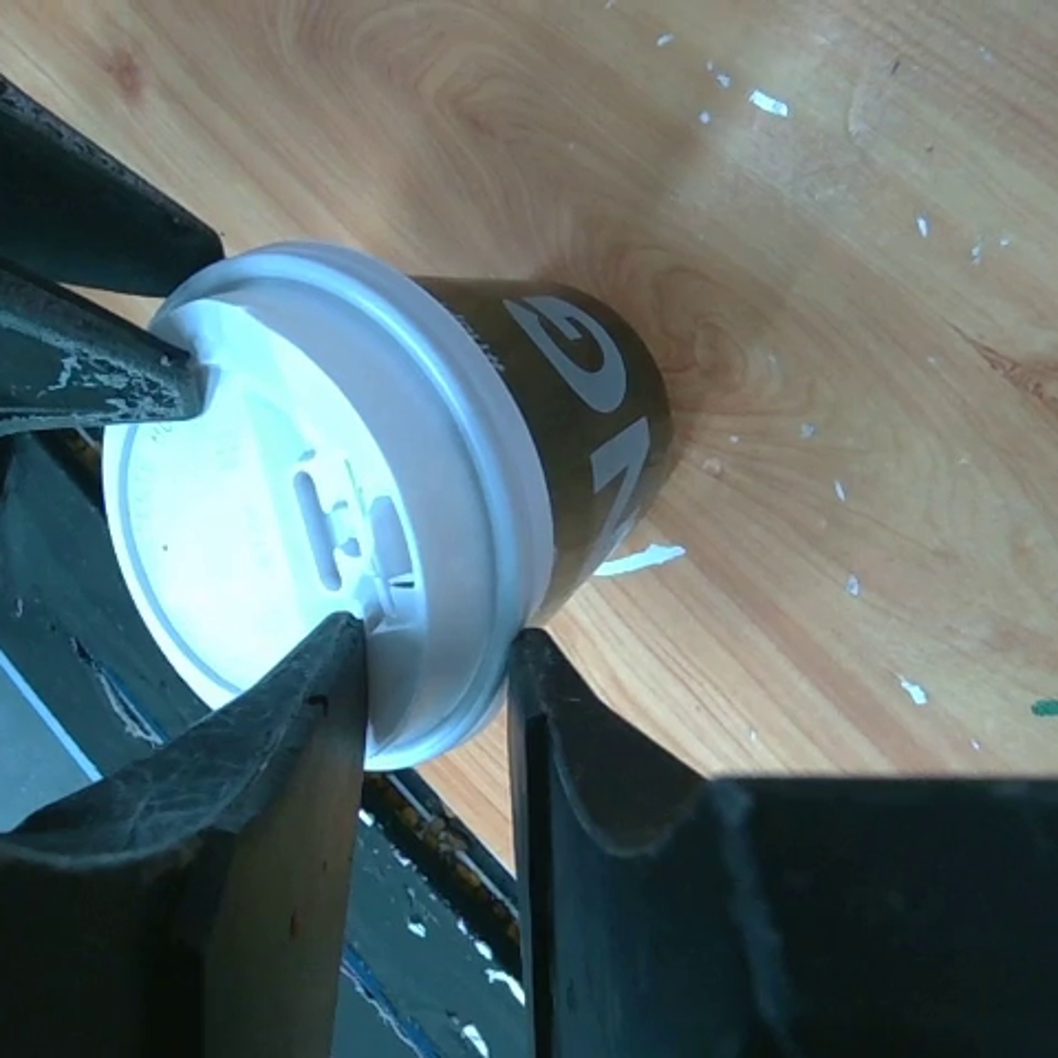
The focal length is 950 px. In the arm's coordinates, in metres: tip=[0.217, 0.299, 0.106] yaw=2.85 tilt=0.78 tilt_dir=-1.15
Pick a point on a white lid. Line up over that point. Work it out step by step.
White lid: at (287, 497)
Where the gripper would land: (644, 511)
Error right in the picture ≈ -0.020 m
Error up in the picture ≈ 0.023 m
Picture right, in the arm's axes = (cos(yaw), sin(yaw)) = (cos(2.85), sin(2.85)) = (-0.958, 0.287)
Picture up, in the arm's axes = (-sin(yaw), cos(yaw)) = (-0.287, -0.958)
Move = error right × picture right + error up × picture up = -0.020 × (-0.958, 0.287) + 0.023 × (-0.287, -0.958) = (0.013, -0.028) m
Target = tip + move = (0.217, 0.299) + (0.013, -0.028) = (0.230, 0.271) m
Distance to move = √(0.013² + (-0.028)²) = 0.031 m
Already lined up (within 0.02 m)? 0.031 ≥ 0.02, so no
